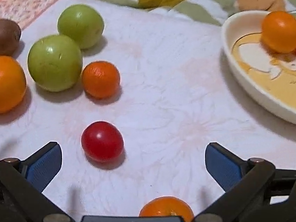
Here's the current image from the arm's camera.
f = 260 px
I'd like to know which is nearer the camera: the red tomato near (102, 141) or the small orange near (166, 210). small orange
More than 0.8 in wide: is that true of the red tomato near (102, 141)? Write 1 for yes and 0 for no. 1
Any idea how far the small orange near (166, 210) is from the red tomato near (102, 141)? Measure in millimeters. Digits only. 71
